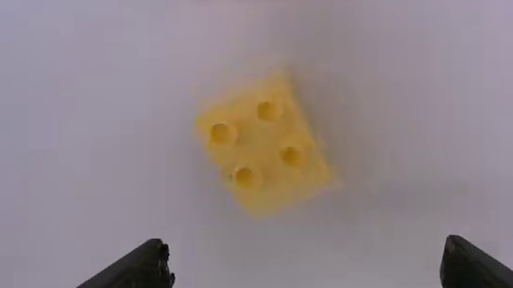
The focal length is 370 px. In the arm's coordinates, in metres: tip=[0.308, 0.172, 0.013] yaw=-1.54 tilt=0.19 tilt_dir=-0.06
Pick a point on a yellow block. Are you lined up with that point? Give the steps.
Yellow block: at (256, 133)
Where the gripper would land: (304, 203)
Offset right in the picture ≈ -0.014 m
Offset up in the picture ≈ 0.026 m
Picture right, in the arm's axes = (cos(yaw), sin(yaw)) = (cos(-1.54), sin(-1.54)) = (0.031, -1.000)
Picture up, in the arm's axes = (-sin(yaw), cos(yaw)) = (1.000, 0.031)
Move = offset right × picture right + offset up × picture up = -0.014 × (0.031, -1.000) + 0.026 × (1.000, 0.031) = (0.026, 0.015) m
New position = tip + move = (0.308, 0.172) + (0.026, 0.015) = (0.334, 0.187) m
Length of the move = √(0.026² + 0.015²) = 0.030 m
Lined up (within 0.02 m)? 0.030 ≥ 0.02, so no
